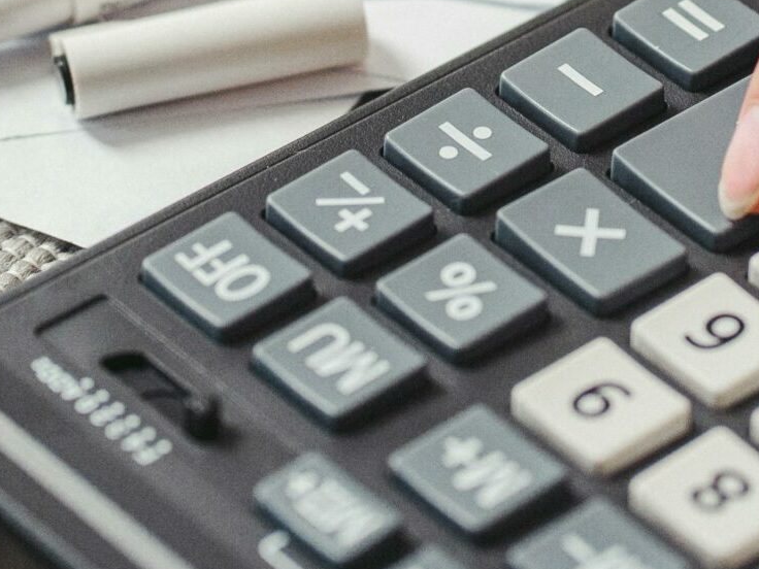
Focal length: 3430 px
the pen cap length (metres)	0.03
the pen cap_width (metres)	0.01
